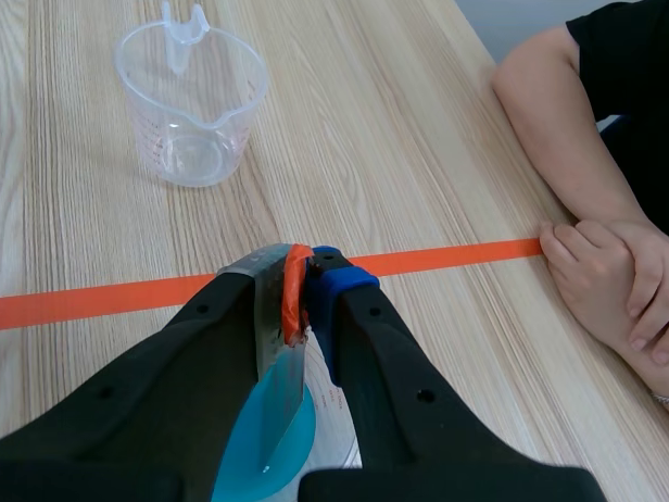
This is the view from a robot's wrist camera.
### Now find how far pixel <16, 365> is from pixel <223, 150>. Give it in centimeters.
Around 17.3 centimeters, point to point.

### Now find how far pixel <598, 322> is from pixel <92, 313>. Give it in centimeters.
Around 40.7 centimeters, point to point.

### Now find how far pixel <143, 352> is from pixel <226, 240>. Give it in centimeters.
Around 24.9 centimeters, point to point.

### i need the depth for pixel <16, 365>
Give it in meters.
That's 0.233 meters.

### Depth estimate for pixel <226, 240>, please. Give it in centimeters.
Its depth is about 31.7 centimeters.

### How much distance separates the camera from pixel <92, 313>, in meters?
The camera is 0.260 meters from pixel <92, 313>.

